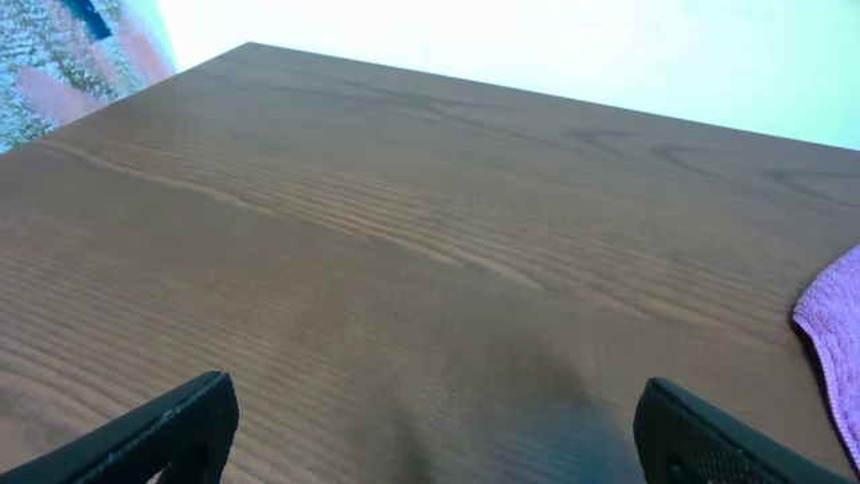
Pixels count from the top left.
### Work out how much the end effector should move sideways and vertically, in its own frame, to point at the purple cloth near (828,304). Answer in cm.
28.0 centimetres right / 10.2 centimetres down

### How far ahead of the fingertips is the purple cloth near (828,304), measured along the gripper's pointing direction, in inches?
roughly 7.3 inches

